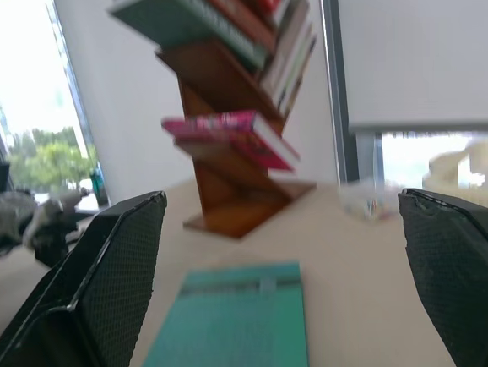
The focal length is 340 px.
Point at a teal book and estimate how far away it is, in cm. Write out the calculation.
Pixel: (235, 318)
Endpoints: (168, 315), (303, 315)
Size in pixels = 303 - 168 = 135 px
Real size ~ 16.1 cm
Depth = focal length * real size / size in pixels = 340 * 16.1 / 135 = 40.5 cm
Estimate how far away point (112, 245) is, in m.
0.068
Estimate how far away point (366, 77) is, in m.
0.889
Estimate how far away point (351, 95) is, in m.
0.925
